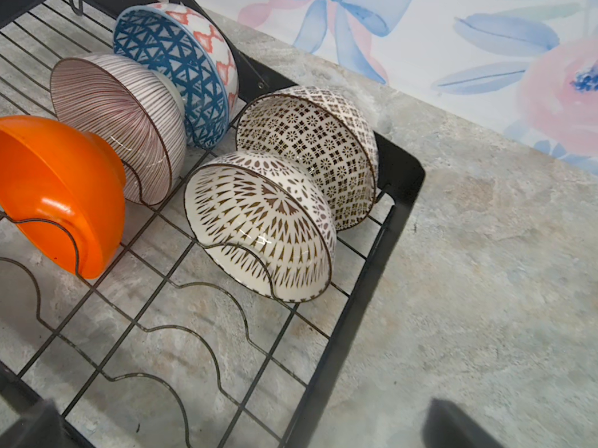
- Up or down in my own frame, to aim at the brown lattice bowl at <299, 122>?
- up
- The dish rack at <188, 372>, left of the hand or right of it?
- left
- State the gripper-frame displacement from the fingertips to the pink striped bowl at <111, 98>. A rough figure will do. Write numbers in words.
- ten centimetres to the left / two centimetres up / twenty-five centimetres forward
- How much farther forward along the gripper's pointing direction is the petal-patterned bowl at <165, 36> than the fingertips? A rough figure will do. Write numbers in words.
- twenty-four centimetres
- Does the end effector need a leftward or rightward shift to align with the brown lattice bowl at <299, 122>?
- right
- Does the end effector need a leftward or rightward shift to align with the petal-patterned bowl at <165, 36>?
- left
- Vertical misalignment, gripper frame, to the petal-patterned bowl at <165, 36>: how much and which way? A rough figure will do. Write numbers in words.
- six centimetres up
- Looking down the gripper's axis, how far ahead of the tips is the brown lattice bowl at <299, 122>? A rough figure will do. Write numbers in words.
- twenty centimetres
